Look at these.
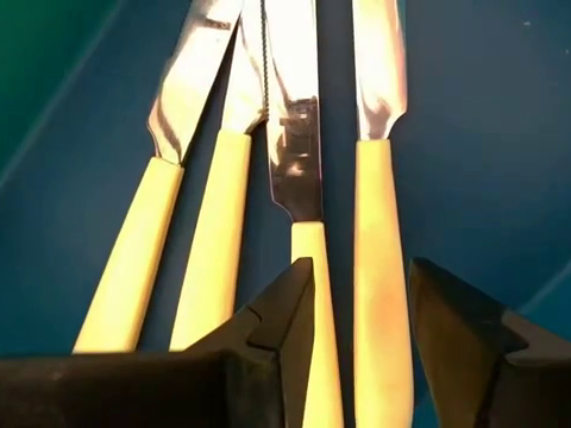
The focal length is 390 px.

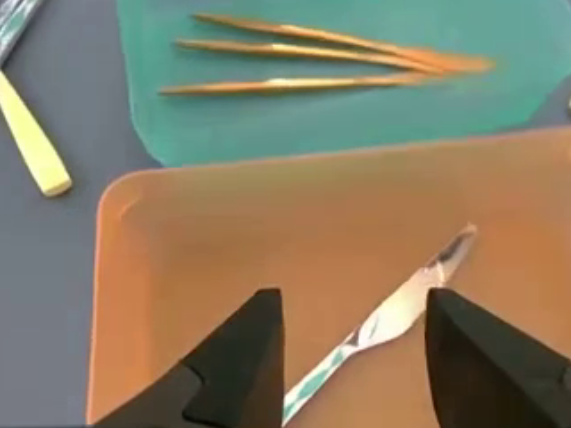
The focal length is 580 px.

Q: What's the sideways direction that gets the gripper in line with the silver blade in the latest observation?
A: right
